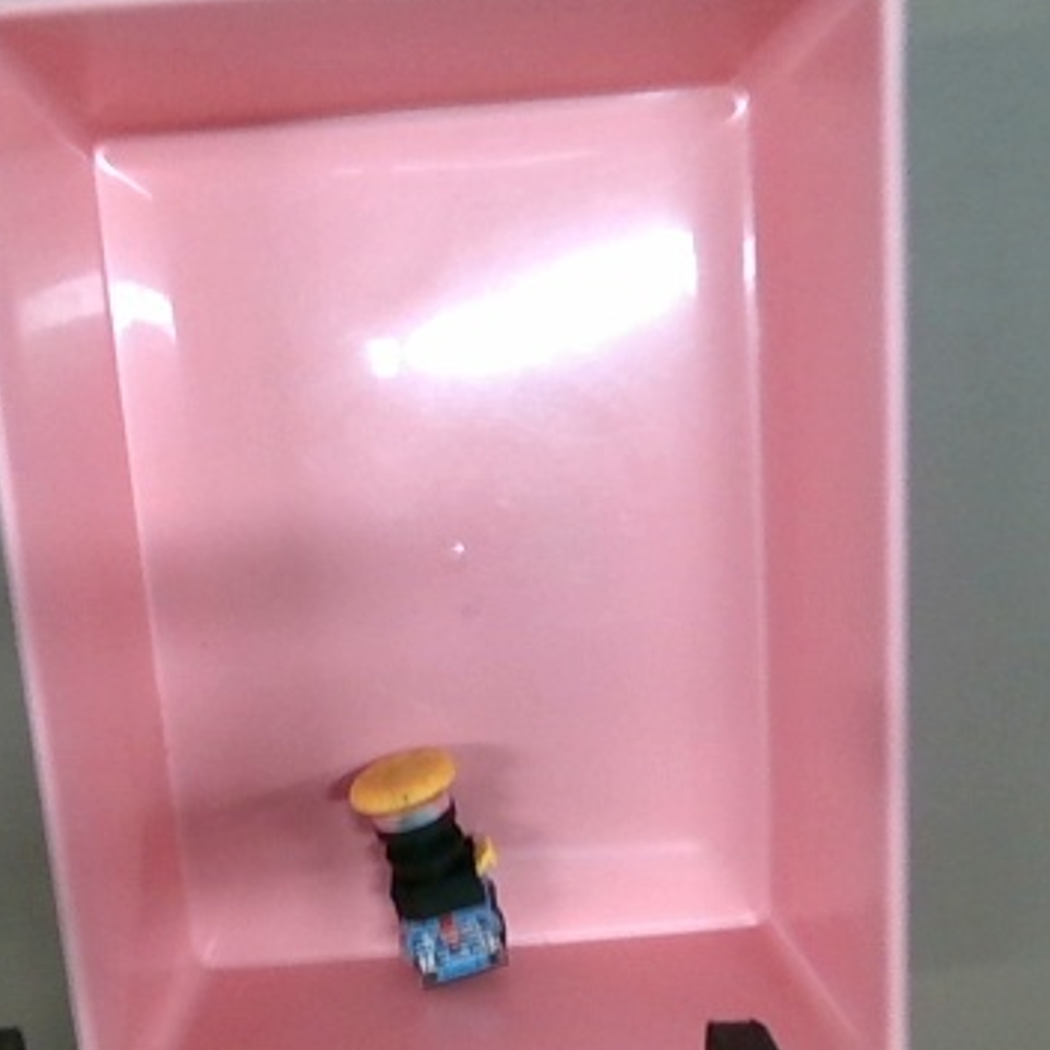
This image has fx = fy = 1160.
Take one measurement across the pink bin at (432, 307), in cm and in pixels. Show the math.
Actual size ≈ 24.1 cm
Edges: (12, 583), (901, 512)
Size in the image = sqrt((901 - 12)^2 + (583 - 512)^2) = 892 px
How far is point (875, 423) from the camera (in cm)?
31.3
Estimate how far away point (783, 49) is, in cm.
33.8
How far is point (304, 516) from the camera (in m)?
0.40
